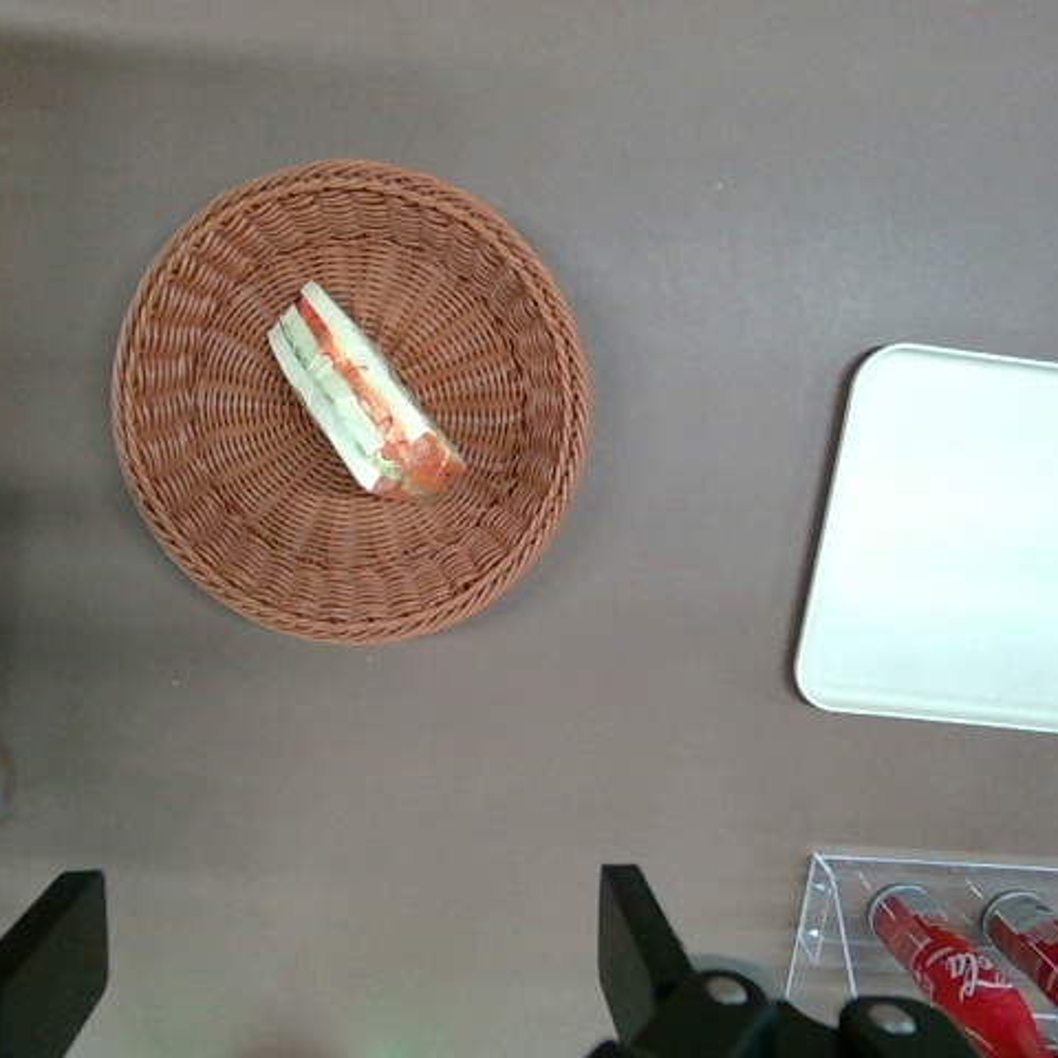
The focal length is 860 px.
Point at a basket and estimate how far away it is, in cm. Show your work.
Pixel: (210, 508)
Edge pixels: (350, 162), (350, 642)
Size in the image = 642 - 162 = 480 px
Actual size ≈ 29.9 cm
Distance = focal length × actual size / size in the image = 860 × 29.9 / 480 = 53.6 cm
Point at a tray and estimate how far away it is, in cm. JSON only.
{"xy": [1001, 532], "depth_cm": 61.0}
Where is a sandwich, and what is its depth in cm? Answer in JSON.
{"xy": [364, 397], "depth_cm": 48.2}
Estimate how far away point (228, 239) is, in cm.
52.7
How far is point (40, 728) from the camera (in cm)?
61.4
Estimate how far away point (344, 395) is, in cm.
48.8
